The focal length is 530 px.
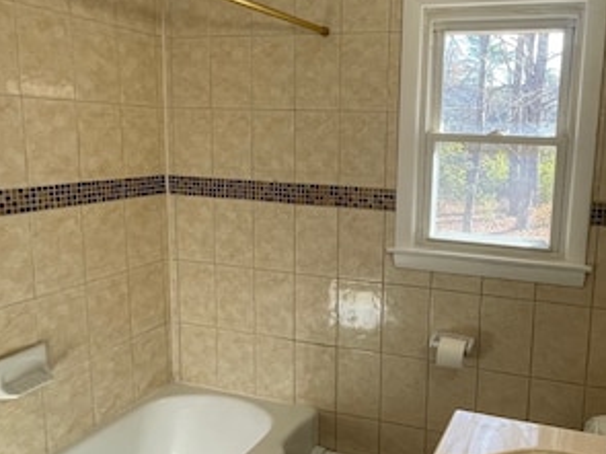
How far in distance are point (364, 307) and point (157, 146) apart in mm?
1239

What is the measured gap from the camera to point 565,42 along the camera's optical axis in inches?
72.4

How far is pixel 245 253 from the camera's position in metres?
2.61

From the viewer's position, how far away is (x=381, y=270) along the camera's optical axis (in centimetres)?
228

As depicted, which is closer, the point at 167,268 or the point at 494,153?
the point at 494,153

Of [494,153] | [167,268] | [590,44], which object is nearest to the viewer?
[590,44]

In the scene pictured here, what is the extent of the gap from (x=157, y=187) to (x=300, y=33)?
1.02 m

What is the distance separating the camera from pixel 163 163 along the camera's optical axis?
2735 mm

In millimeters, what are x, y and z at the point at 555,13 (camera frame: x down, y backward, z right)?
(-822, -1830, 971)

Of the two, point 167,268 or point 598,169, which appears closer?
point 598,169

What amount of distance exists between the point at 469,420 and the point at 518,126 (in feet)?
3.82

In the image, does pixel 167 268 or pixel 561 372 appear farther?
pixel 167 268

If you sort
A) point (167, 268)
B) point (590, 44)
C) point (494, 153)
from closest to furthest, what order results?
point (590, 44) < point (494, 153) < point (167, 268)

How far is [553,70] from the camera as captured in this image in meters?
1.88

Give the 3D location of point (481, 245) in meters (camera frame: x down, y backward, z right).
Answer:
(0.08, -2.09, 0.76)

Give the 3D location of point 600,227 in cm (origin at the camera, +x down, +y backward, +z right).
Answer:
(0, -182, 115)

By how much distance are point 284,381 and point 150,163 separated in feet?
3.94

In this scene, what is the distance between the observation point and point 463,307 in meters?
2.13

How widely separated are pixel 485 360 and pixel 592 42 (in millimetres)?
1334

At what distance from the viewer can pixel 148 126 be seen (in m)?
2.63

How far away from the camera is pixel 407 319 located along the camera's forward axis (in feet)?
7.39

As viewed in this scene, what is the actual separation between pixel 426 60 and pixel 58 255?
1.64 metres

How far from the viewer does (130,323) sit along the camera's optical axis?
8.71 ft
